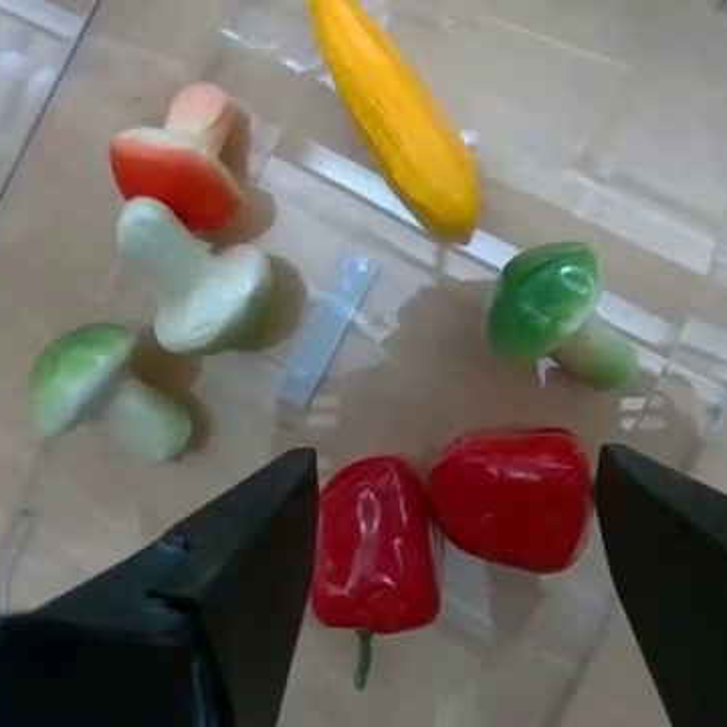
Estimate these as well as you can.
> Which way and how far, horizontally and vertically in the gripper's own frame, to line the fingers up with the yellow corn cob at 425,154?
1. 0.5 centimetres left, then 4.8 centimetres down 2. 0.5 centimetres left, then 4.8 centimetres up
2
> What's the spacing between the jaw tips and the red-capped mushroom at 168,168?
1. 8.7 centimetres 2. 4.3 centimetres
1
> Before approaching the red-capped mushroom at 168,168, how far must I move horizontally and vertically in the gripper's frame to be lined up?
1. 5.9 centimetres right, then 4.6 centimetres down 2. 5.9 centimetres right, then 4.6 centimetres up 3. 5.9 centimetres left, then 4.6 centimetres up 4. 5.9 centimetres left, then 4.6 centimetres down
3
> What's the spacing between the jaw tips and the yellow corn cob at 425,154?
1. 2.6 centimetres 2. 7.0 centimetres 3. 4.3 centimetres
2
